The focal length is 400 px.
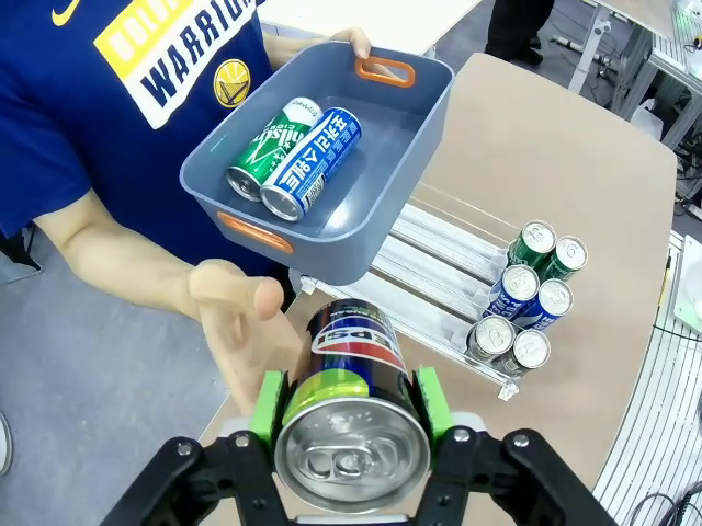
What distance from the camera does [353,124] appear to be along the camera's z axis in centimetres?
43.9

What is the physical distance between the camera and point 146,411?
1429mm

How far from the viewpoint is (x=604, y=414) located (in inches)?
20.91

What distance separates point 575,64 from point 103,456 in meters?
3.514

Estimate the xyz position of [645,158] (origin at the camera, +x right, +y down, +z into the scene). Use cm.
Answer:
(69.2, -25.4, 72.7)

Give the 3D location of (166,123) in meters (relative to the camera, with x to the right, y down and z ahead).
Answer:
(-0.224, -0.171, 0.417)

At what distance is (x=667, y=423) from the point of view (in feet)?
2.013

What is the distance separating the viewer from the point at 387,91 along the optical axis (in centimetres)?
49.8

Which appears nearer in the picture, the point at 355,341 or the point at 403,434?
the point at 403,434

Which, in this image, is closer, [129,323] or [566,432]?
[566,432]

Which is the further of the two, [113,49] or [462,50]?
[462,50]

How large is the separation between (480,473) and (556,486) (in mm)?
23

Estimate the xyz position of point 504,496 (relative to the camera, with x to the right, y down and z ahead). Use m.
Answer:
(0.043, 0.066, 0.094)

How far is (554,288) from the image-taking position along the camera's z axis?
481 mm

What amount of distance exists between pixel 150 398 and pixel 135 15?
1.539 metres

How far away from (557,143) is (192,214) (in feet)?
2.411

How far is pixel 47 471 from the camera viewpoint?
1291 millimetres

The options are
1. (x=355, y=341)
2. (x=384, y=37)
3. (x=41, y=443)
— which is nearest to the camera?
(x=355, y=341)

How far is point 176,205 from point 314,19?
0.810 metres

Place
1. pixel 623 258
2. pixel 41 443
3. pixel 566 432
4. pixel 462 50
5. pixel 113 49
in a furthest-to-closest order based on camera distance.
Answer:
1. pixel 462 50
2. pixel 41 443
3. pixel 623 258
4. pixel 566 432
5. pixel 113 49

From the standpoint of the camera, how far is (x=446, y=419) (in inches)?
4.48

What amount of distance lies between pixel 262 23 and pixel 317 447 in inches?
49.36

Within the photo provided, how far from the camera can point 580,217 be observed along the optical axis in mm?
675
